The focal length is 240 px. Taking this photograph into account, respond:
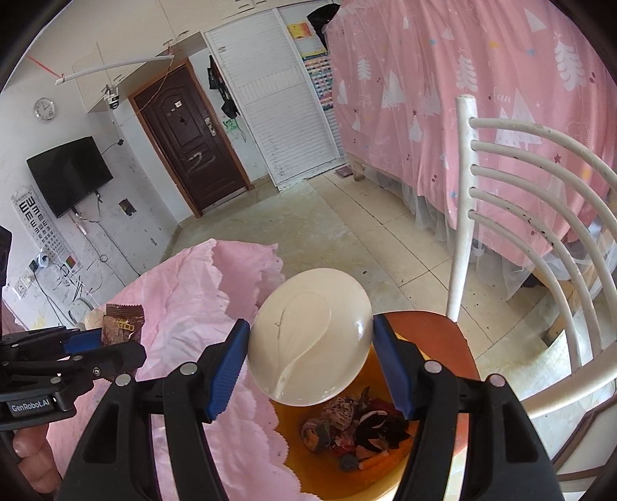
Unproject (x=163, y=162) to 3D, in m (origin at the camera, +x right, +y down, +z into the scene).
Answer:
(-1.840, -1.269, 2.382)

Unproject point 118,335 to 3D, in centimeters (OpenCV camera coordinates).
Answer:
(-12.9, 4.9, 11.6)

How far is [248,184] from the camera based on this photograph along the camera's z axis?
289.5cm

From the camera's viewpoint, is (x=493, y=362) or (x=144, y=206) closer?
(x=493, y=362)

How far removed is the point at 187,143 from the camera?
7.942 ft

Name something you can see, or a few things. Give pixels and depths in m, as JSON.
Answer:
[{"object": "cream lid", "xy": [309, 335], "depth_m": 0.103}]

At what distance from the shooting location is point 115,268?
1.438 metres

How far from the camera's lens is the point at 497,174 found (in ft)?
0.693

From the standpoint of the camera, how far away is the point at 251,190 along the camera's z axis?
286.8cm

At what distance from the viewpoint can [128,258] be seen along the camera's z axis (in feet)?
5.416

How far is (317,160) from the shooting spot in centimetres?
240.1

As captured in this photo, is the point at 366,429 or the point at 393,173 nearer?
the point at 366,429

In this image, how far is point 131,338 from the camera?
0.118 metres

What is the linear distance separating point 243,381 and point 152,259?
7.879 ft

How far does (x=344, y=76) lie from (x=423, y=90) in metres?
0.803

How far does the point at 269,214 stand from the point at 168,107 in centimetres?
201.0

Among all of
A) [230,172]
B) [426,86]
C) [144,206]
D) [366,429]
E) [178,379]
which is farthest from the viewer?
[230,172]

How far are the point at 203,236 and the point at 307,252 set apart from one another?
1451mm
